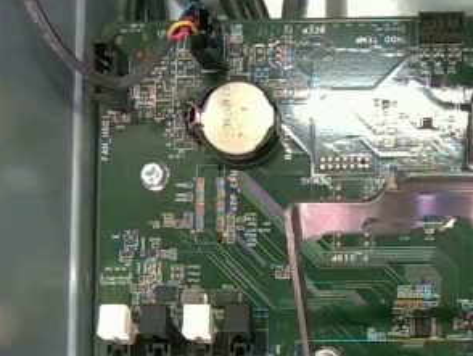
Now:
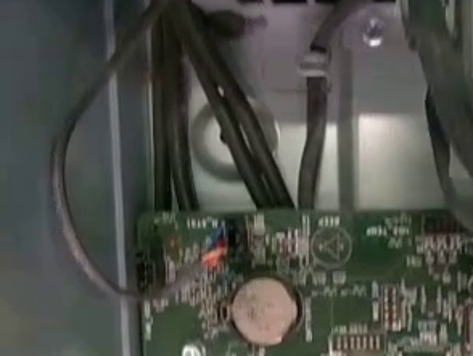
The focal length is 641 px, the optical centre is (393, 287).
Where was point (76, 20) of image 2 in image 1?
out of view
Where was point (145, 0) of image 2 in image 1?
out of view
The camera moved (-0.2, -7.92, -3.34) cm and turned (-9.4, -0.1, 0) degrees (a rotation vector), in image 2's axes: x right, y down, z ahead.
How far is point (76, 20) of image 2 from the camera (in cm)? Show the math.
In image 1: out of view, so can't triangulate
Estimated depth ~ 16.4 cm
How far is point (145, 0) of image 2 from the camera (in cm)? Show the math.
In image 1: out of view, so can't triangulate
Estimated depth ~ 19.6 cm
